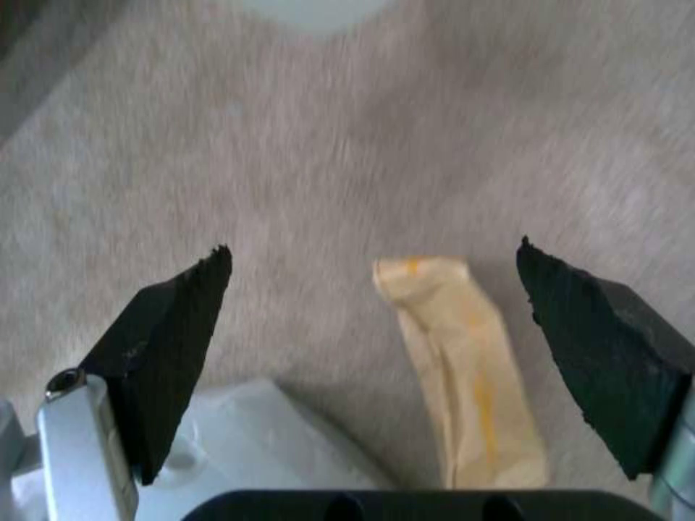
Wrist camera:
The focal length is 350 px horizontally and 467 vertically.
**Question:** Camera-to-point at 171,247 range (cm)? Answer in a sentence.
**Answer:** The point at 171,247 lies at roughly 47.9 cm from the camera.

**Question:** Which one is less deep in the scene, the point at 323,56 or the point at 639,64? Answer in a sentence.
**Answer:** Measured from the camera, the closer of the point at 323,56 and the point at 639,64 is the point at 639,64.

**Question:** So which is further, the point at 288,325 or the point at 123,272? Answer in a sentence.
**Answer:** Of the point at 288,325 and the point at 123,272, the one sitting further away is the point at 123,272.

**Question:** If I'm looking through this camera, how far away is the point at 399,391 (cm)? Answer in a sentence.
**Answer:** From the lens, the point at 399,391 is about 35.3 cm away.

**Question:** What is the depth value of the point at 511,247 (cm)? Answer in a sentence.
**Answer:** The camera sees the point at 511,247 at a depth of 31.6 cm.

